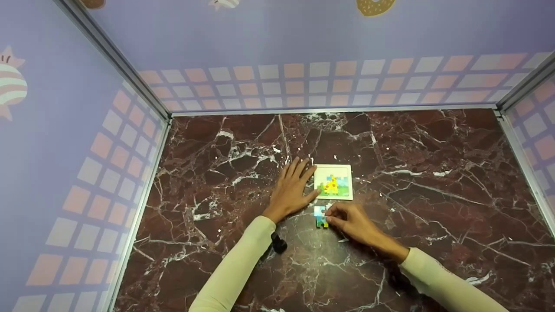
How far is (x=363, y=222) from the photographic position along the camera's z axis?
537 mm

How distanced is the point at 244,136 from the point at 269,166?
0.147 metres

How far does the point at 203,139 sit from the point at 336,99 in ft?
1.605

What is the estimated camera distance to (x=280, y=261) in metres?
0.598

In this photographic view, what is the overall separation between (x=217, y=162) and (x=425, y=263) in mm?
616

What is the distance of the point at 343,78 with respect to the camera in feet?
2.356

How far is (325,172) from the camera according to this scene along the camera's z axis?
69.2cm

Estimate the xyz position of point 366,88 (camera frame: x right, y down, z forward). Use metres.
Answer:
(0.288, -0.238, 0.753)

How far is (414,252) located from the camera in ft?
1.573

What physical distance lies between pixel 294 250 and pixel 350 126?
436 mm

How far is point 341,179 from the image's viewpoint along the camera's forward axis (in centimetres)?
67.7

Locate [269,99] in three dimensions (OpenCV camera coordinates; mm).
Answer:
(-37, -217, 812)

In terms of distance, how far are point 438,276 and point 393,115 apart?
0.504 m

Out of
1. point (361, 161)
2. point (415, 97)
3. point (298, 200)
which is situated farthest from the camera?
point (415, 97)

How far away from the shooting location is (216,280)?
48.6cm

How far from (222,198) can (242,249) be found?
205 mm

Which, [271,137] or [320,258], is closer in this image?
[320,258]

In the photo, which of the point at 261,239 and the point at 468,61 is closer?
the point at 261,239

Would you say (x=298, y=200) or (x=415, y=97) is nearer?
(x=298, y=200)

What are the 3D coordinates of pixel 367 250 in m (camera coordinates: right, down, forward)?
(0.229, 0.235, 0.594)

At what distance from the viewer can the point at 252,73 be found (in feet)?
2.343

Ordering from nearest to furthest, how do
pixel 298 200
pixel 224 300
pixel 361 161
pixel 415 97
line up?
pixel 224 300 < pixel 298 200 < pixel 361 161 < pixel 415 97

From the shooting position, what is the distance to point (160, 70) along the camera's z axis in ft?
2.337
